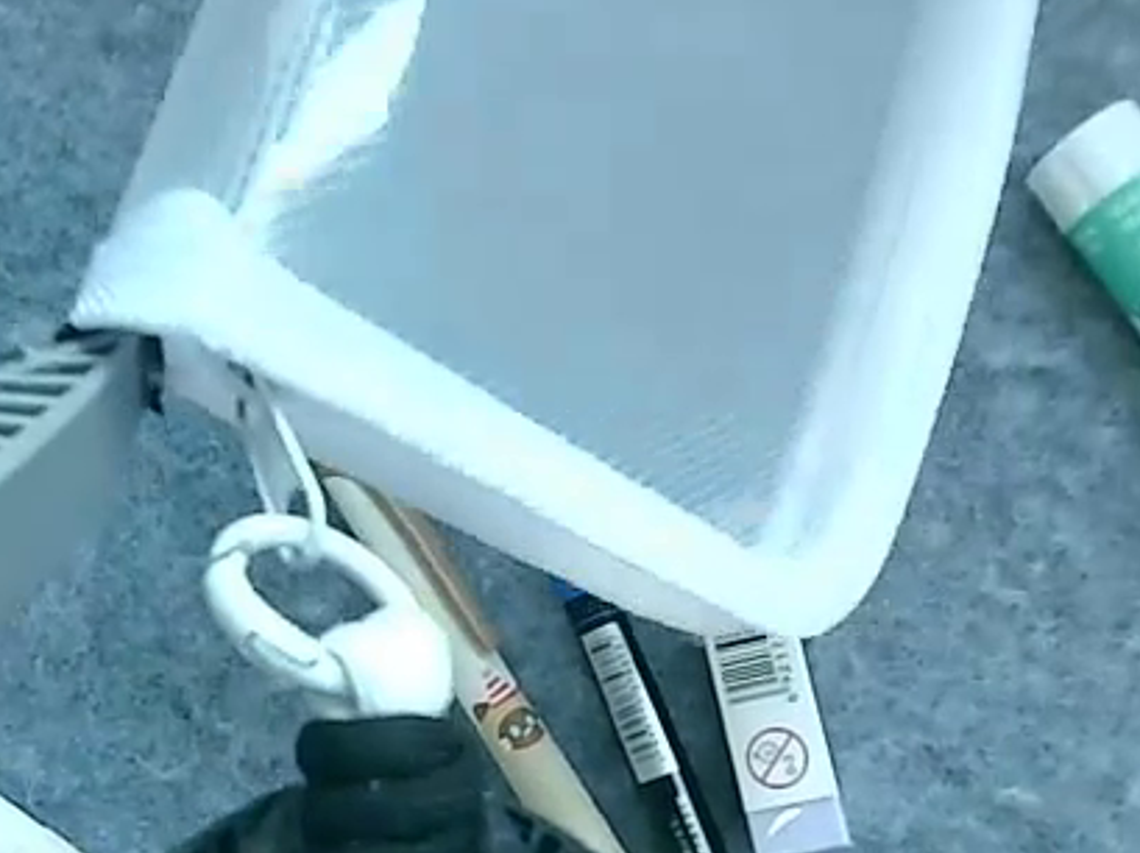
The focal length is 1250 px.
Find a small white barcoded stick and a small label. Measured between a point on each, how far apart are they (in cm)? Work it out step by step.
Small white barcoded stick: at (20, 848), depth ≈ 23.9 cm
Small label: at (609, 653), depth ≈ 22.5 cm
Offset across the image ≈ 11.7 cm
Depth offset = 23.9 − 22.5 = 1.4 cm
Total distance = √(offset across the image² + depth offset²) = √(11.7² + 1.4²) = 11.8 cm
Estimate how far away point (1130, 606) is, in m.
0.218
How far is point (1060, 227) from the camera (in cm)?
22.4
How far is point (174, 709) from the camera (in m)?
0.246
